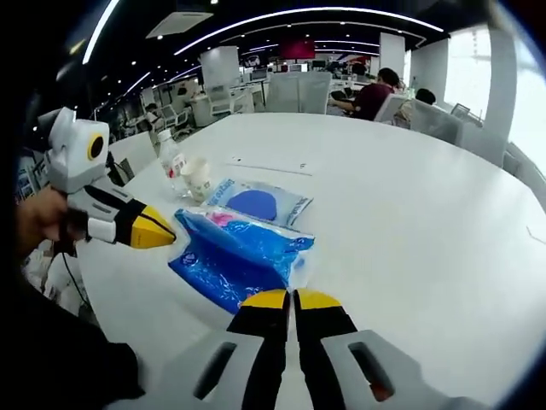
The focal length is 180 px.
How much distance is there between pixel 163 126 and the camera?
329.0cm

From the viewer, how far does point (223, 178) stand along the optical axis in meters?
0.47

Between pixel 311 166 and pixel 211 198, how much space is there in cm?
27.8

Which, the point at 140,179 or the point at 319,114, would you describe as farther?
the point at 319,114

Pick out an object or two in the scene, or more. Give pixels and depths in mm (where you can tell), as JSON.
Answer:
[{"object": "clear water bottle", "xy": [172, 162]}, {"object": "blue tissue pack", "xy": [239, 256], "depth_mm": 139}, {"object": "desk", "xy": [443, 214]}]

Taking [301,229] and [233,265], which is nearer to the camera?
[233,265]

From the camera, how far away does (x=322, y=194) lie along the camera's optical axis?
394mm

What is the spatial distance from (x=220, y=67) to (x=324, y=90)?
5326 mm

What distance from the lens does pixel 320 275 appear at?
25.7 centimetres

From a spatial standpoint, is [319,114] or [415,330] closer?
[415,330]

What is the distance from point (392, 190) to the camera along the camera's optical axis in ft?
1.27

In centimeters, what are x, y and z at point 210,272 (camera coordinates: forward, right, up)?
(14.4, -6.9, -5.8)

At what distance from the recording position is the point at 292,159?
0.52m

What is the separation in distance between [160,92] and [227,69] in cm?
225.5

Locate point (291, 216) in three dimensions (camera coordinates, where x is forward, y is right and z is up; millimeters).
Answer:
(330, 8, -15)

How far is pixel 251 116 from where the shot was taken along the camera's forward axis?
98.8 centimetres

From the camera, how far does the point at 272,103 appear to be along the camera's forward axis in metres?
1.09

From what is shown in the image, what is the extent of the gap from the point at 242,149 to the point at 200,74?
6.00 meters
